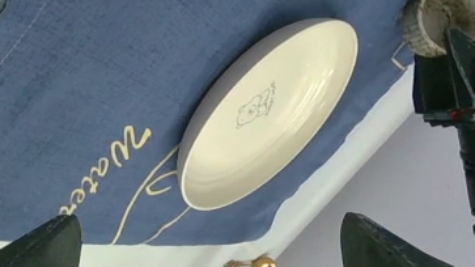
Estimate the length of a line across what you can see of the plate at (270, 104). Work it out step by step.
Physical span ≈ 19.3 cm
Edge pixels: (182, 192), (348, 25)
Apparent span = √((348 - 182)² + (192 - 25)²) = 235 px
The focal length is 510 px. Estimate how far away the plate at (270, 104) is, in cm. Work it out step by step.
Distance = focal length × physical span / apparent span = 510 × 19.3 / 235 = 41.9 cm
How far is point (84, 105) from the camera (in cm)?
30.0
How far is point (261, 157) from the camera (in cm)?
51.2
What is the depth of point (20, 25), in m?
0.233
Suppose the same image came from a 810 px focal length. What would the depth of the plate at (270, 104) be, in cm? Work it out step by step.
Distance = focal length × physical span / apparent span = 810 × 19.3 / 235 = 66.5 cm
